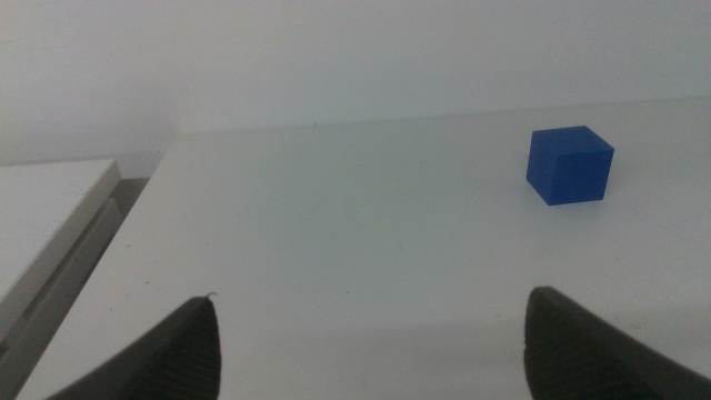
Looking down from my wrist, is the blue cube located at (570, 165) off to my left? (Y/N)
N
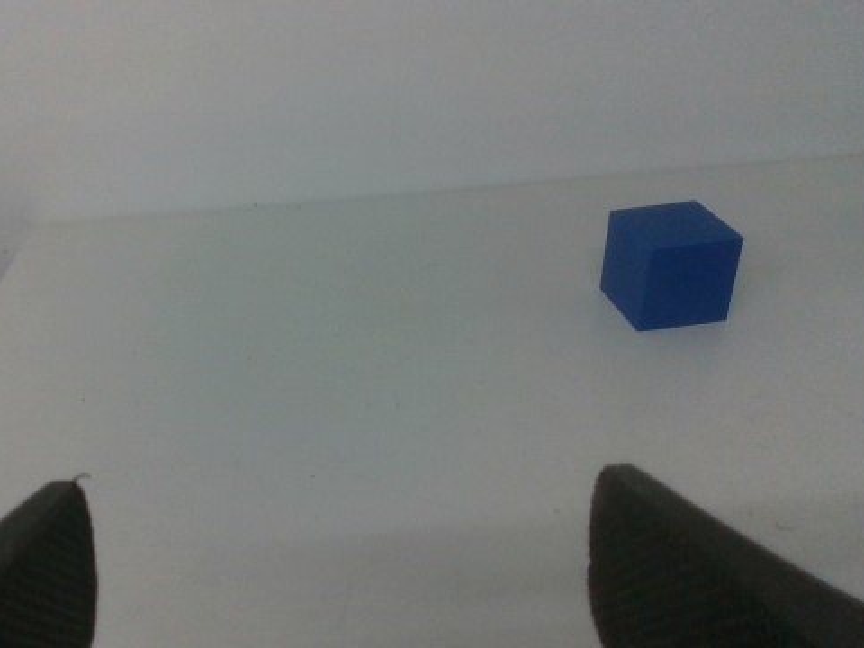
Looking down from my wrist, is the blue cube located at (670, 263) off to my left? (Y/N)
N
